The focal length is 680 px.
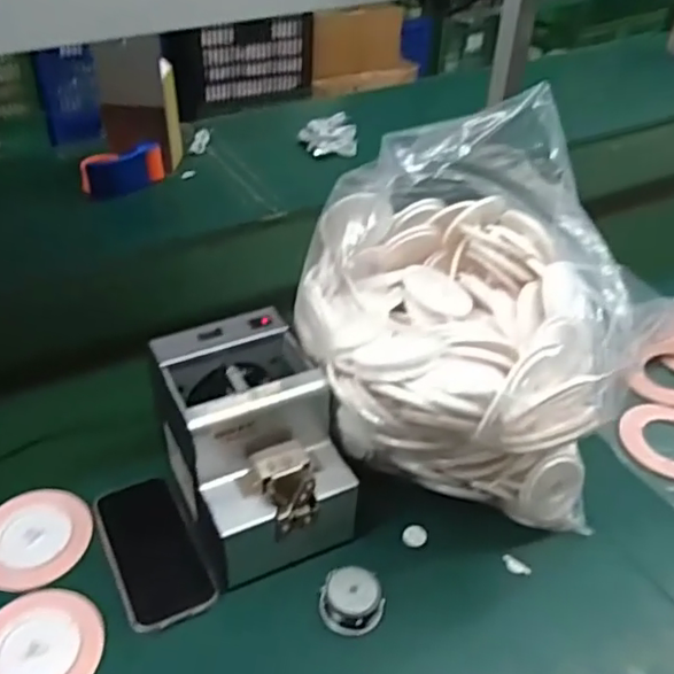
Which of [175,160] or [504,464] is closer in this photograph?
[504,464]

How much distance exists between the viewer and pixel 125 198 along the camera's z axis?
1.150 metres

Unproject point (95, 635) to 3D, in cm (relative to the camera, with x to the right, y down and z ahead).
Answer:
(-19.2, 23.8, 52.8)

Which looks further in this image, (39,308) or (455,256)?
(39,308)

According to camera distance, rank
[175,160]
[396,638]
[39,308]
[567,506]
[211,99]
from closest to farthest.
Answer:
[396,638] → [567,506] → [39,308] → [175,160] → [211,99]

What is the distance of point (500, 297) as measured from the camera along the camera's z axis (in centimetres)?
61.8

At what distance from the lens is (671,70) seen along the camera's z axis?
2394 mm

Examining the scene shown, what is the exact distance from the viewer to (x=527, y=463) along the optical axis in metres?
0.588

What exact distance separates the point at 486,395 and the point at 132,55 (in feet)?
2.892

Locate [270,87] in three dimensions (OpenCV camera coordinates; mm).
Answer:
(-242, -893, 2463)

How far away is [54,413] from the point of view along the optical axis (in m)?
0.766

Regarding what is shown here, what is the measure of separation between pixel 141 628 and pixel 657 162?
1231 mm

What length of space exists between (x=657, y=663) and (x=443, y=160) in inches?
16.63

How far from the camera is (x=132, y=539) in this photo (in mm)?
592

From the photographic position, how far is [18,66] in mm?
2183

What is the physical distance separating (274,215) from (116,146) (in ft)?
1.024

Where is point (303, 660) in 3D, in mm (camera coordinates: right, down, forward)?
(-27, 255, 533)

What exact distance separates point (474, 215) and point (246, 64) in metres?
1.943

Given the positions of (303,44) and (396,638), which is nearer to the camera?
(396,638)

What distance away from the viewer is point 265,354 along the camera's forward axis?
0.635m

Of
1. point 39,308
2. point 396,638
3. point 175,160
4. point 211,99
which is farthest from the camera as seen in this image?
point 211,99

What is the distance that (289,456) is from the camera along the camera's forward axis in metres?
0.562

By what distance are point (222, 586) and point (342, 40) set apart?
244.6 cm
